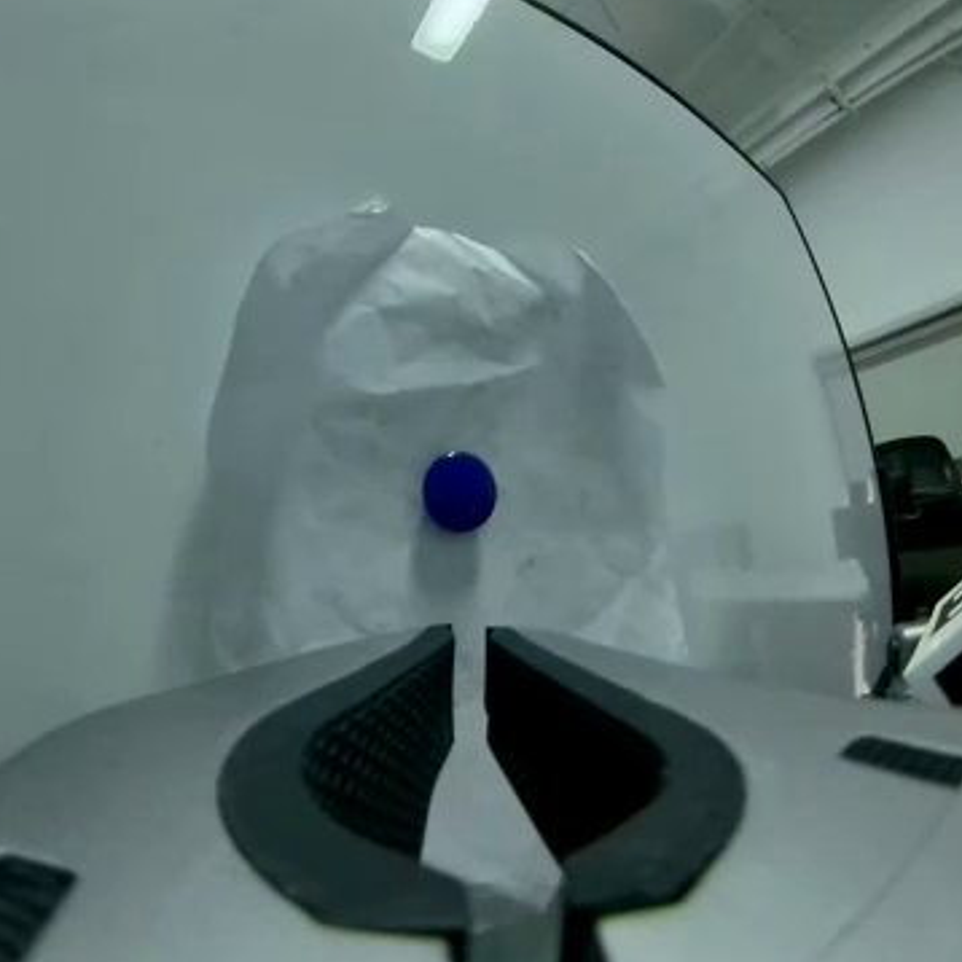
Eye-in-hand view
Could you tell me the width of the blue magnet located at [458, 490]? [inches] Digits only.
1.1
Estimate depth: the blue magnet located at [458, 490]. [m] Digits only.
0.146
